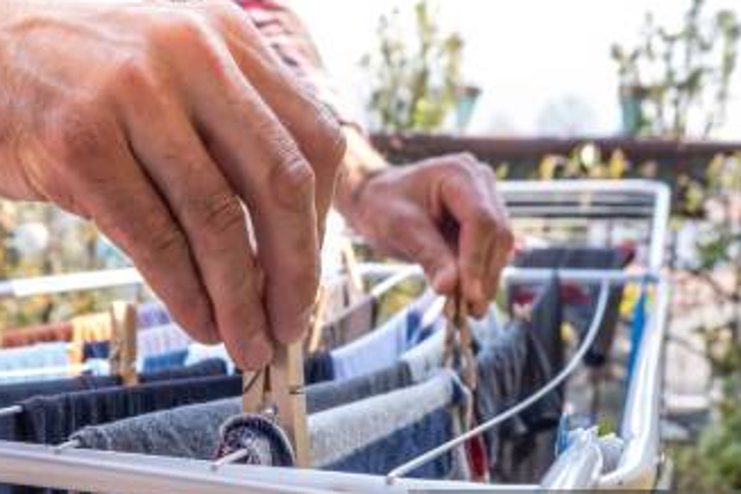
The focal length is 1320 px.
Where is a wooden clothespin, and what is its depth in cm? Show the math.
Pixel: (461, 354)
Edges: (454, 293), (470, 427)
Size in pixels = √((470 − 454)² + (427 − 293)²) = 135 px
Physical size ≈ 7.0 cm
Depth = focal length × physical size ÷ size in pixels = 1320 × 7.0 ÷ 135 = 68.4 cm
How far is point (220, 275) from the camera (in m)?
0.437
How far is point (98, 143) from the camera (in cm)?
40.7
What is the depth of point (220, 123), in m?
0.416
